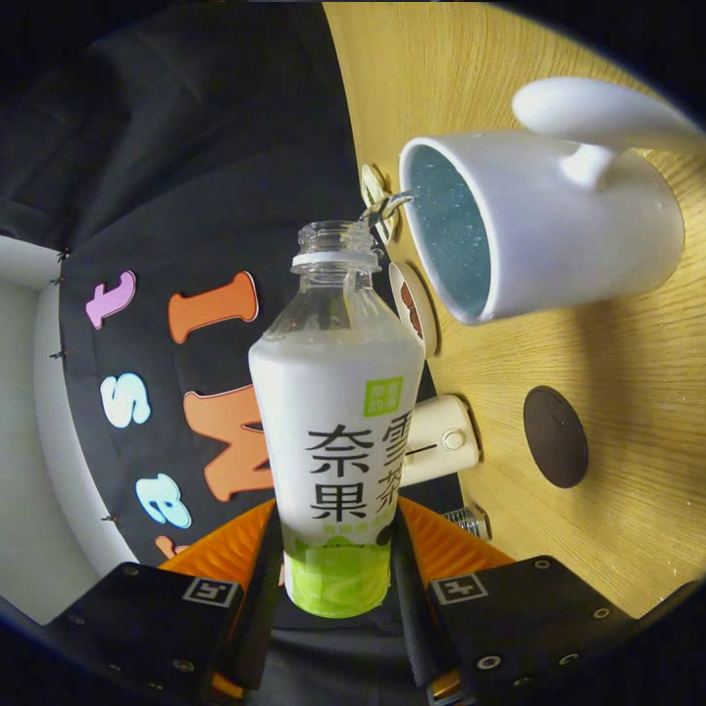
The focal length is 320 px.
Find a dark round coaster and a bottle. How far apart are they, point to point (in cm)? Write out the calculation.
Dark round coaster: pixel (552, 425), depth ≈ 18.8 cm
Bottle: pixel (334, 356), depth ≈ 8.2 cm
Gap in the image plane ≈ 16.2 cm
Depth gap = 18.8 - 8.2 = 10.6 cm
Straight-line distance = sqrt(gap in the image plane^2 + depth gap^2) = sqrt(16.2^2 + 10.6^2) = 19.4 cm
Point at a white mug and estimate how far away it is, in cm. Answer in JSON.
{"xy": [544, 214], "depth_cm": 5.6}
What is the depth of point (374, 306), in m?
0.096
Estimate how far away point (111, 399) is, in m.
0.919
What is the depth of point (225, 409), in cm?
79.4
